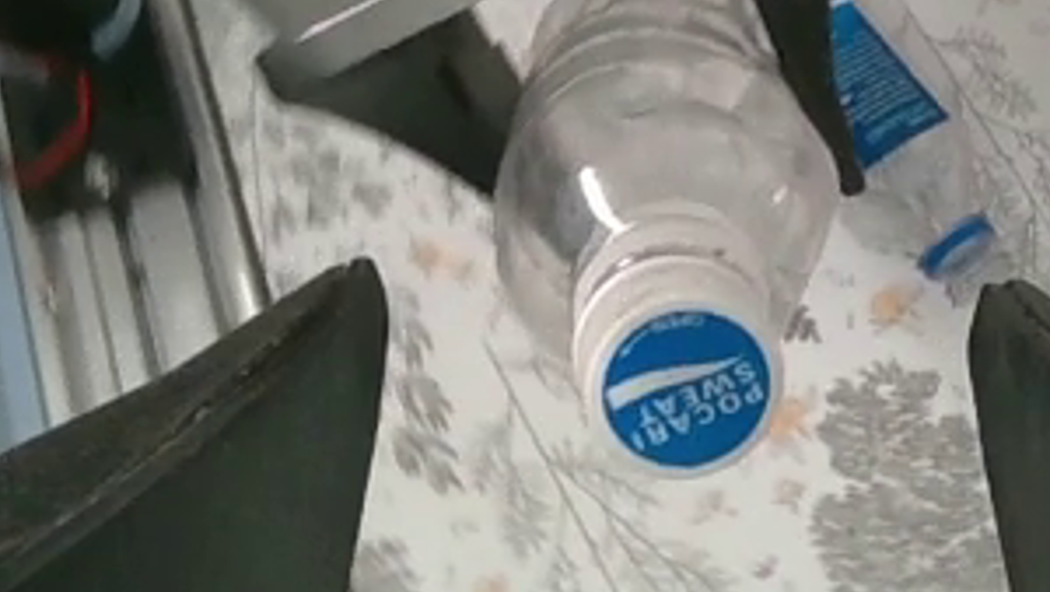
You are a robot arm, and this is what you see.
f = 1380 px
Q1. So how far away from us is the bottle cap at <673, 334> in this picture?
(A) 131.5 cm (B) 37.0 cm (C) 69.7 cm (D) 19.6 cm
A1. (D) 19.6 cm

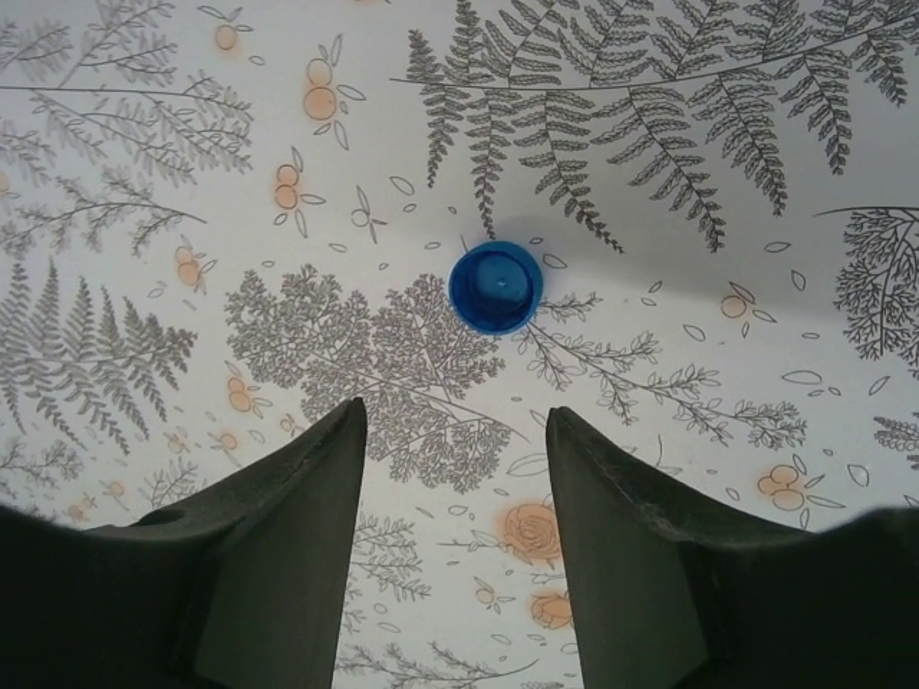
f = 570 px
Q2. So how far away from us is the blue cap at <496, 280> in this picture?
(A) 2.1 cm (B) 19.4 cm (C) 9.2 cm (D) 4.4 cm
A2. (B) 19.4 cm

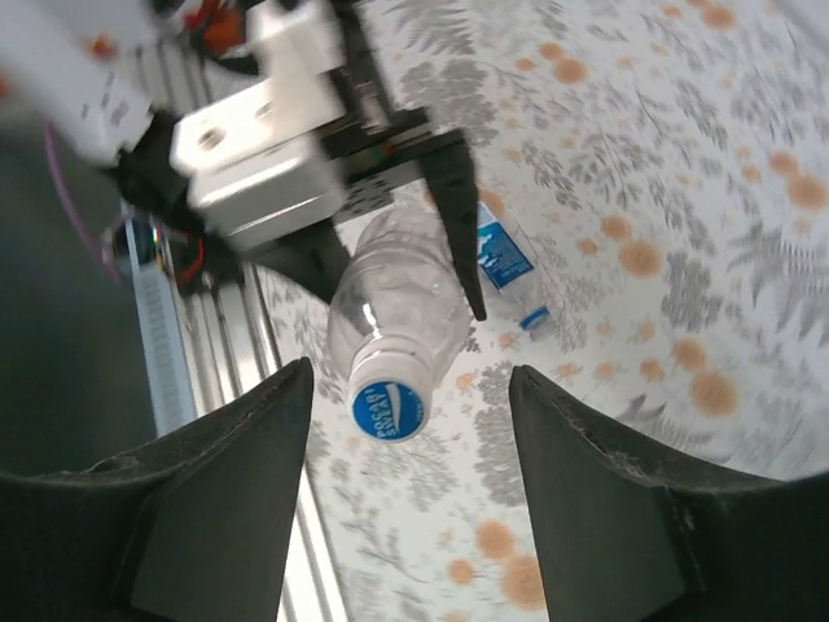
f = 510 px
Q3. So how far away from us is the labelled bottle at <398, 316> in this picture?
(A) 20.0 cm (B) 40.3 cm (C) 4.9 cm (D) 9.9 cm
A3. (A) 20.0 cm

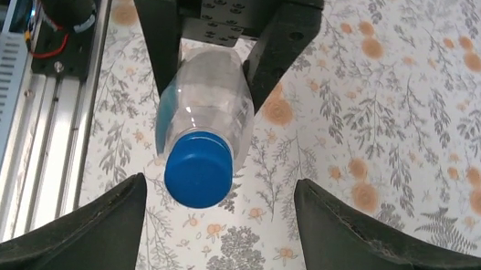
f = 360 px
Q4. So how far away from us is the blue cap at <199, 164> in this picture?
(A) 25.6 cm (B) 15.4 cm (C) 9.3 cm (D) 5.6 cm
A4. (B) 15.4 cm

